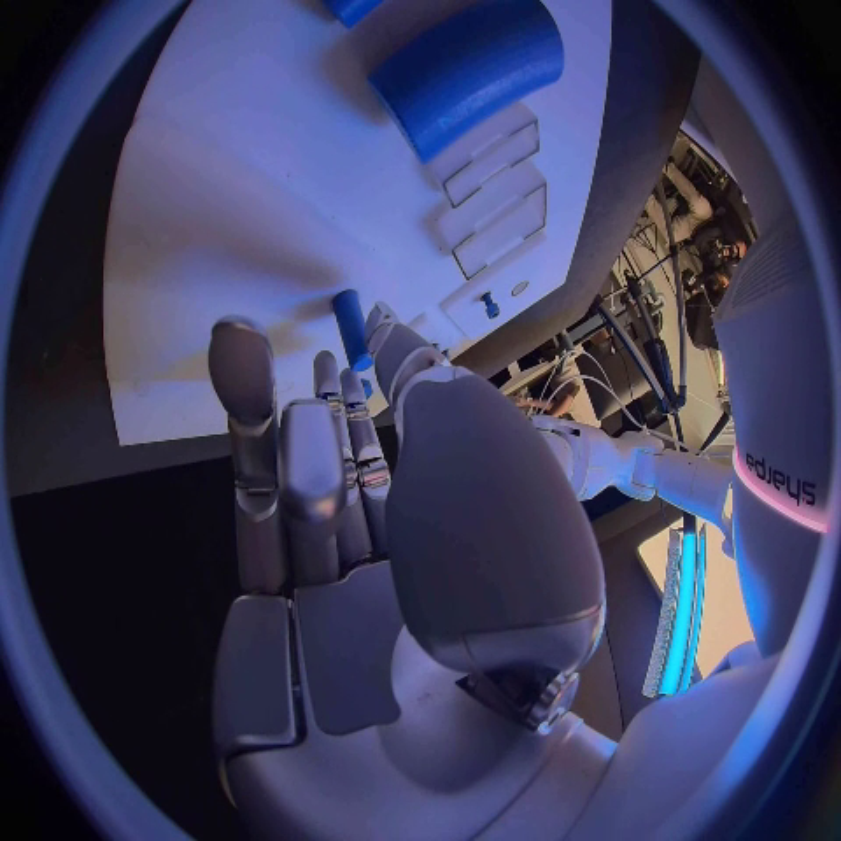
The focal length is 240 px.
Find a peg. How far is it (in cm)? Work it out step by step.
Position in the image: (351, 326)
Edges: (342, 291), (362, 371)
Apparent size = √((362 - 342)² + (371 - 291)²) = 82 px
Physical size ≈ 4.4 cm
Depth = focal length × physical size / apparent size = 240 × 4.4 / 82 = 12.9 cm
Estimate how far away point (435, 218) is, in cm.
12.2
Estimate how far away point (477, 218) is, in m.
0.114
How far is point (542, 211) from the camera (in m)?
0.116
